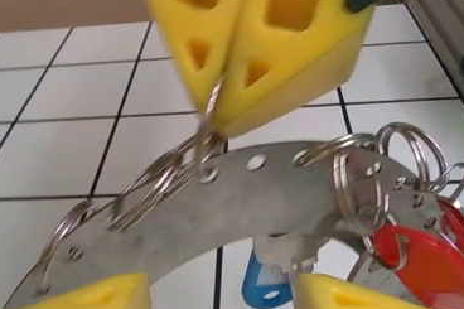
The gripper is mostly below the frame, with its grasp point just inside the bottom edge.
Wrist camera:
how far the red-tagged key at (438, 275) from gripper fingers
I'd put it at 6.1 centimeters.
